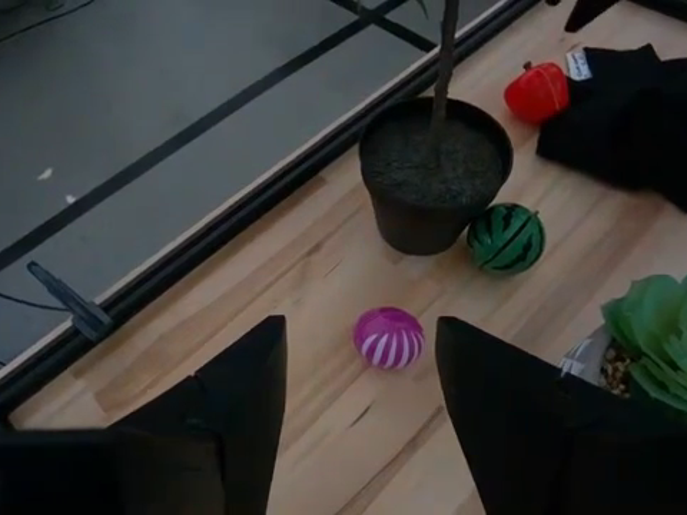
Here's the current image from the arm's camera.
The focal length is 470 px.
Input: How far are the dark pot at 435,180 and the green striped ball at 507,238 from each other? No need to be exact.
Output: 74 mm
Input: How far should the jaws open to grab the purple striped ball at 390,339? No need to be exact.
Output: 54 mm
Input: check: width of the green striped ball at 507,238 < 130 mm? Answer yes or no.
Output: Yes
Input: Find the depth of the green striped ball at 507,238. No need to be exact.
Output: 372 mm
